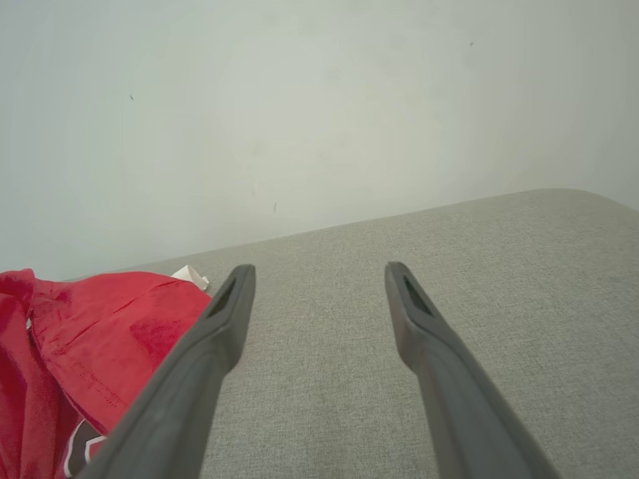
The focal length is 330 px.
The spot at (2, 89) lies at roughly 61.0 cm from the camera.
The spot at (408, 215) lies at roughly 45.5 cm from the camera.
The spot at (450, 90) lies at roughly 55.3 cm from the camera.
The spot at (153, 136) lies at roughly 62.0 cm from the camera.
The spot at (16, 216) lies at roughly 70.8 cm from the camera.
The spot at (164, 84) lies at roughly 58.6 cm from the camera.
